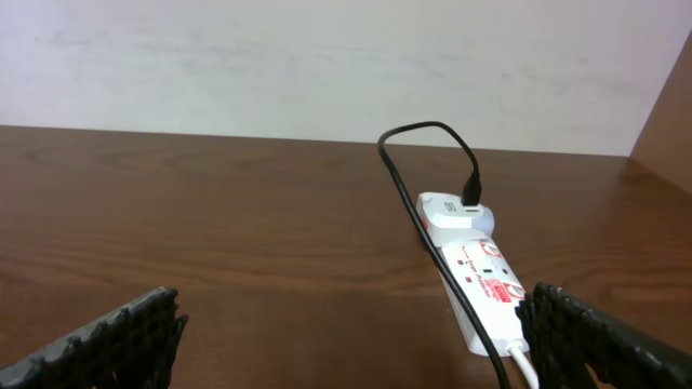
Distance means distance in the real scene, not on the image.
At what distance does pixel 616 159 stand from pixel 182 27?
75.4 centimetres

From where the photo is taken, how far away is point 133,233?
1.245ft

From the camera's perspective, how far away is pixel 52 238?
369 mm

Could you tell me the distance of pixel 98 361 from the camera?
67 millimetres

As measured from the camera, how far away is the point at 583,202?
47.7cm

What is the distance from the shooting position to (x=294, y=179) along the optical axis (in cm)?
49.7

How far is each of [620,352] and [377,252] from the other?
1.002 ft

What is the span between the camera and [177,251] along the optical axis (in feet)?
1.18

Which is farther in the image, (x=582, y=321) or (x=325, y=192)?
(x=325, y=192)

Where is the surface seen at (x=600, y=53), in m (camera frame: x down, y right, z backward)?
(-0.222, 0.410, -0.552)

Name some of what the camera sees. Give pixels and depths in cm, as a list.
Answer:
- pale wall (323, 65): 55.5 cm

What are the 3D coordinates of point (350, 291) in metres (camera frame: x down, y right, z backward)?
(0.090, 0.007, -0.321)

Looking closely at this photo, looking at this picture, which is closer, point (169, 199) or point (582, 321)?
point (582, 321)

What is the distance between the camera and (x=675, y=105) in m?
0.56

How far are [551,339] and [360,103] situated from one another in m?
0.54

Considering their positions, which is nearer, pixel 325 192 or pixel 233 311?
pixel 233 311

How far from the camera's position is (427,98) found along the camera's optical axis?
0.59 metres

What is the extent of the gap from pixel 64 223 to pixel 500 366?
45.7cm
